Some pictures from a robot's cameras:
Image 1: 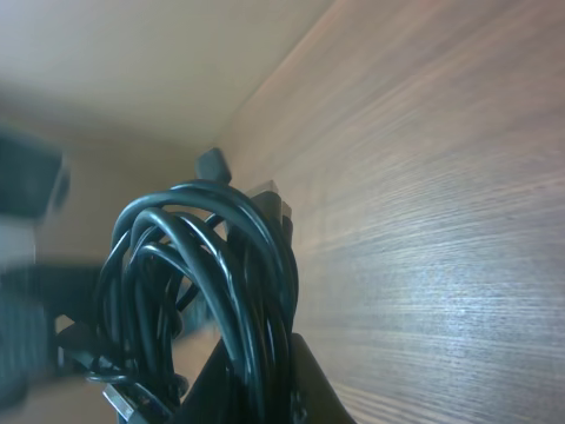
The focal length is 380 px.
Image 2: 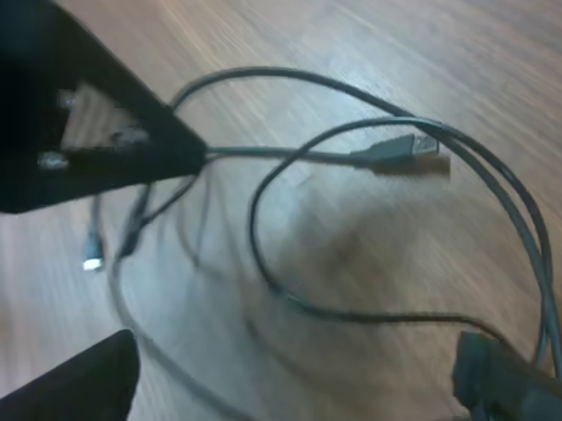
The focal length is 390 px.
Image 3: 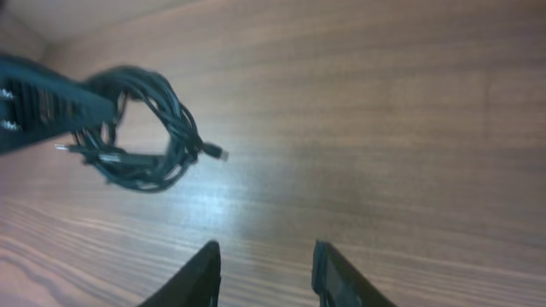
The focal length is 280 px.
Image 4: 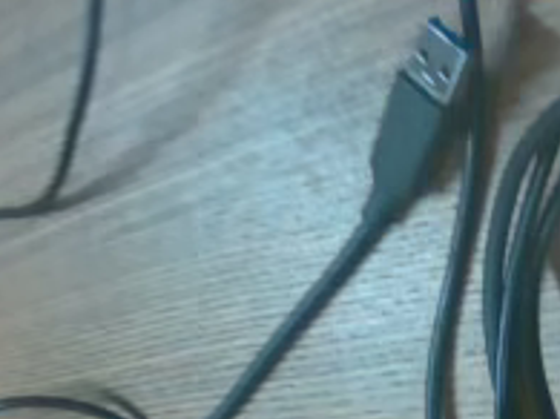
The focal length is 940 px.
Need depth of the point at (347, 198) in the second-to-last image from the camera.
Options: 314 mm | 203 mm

314 mm

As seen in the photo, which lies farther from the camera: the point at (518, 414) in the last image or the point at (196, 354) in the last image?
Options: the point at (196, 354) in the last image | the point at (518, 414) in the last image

the point at (196, 354) in the last image

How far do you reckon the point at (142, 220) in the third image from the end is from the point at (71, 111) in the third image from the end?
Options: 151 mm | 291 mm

151 mm

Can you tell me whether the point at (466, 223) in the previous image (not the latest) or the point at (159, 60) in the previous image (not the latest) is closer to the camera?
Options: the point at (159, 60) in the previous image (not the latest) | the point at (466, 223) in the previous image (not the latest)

the point at (466, 223) in the previous image (not the latest)

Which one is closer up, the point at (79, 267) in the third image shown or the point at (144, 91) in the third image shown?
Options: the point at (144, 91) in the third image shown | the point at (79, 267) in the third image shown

the point at (144, 91) in the third image shown

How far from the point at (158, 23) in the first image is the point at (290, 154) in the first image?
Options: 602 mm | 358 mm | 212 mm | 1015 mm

358 mm

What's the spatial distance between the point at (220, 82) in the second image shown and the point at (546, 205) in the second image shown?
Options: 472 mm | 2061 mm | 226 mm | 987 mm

226 mm

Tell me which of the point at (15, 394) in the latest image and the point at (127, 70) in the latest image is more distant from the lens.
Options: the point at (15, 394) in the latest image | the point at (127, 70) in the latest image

the point at (15, 394) in the latest image

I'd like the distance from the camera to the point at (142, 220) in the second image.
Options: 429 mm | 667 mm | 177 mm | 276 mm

276 mm

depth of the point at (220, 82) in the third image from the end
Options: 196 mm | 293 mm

293 mm

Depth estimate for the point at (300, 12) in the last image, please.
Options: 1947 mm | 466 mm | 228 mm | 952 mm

228 mm

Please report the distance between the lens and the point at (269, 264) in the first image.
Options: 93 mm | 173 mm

93 mm

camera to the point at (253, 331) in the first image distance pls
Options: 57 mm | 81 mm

81 mm

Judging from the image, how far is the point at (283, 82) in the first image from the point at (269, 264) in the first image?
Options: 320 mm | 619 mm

619 mm

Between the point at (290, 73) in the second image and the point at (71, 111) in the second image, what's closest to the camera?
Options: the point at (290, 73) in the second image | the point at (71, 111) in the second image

the point at (71, 111) in the second image

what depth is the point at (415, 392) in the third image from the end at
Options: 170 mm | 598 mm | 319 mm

170 mm

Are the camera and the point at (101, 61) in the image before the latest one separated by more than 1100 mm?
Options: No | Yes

No

